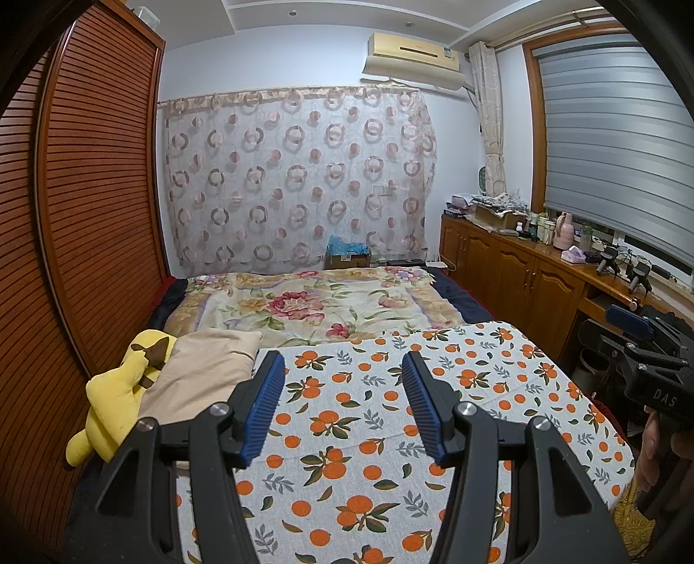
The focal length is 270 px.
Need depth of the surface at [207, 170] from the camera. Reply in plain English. It's roughly 1.76m from the lens.
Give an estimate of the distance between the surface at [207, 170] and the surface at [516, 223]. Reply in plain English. Straight line: 2.36m.
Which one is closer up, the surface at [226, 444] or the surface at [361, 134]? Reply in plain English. I'd say the surface at [226, 444].
